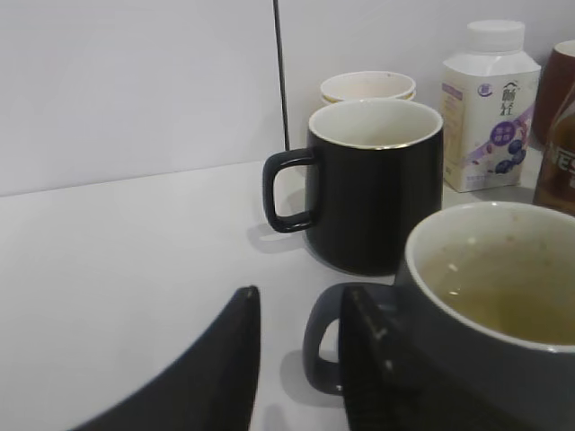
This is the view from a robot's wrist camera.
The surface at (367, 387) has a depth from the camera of 83 mm.
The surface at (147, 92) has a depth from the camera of 383 mm.
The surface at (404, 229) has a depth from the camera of 260 mm.
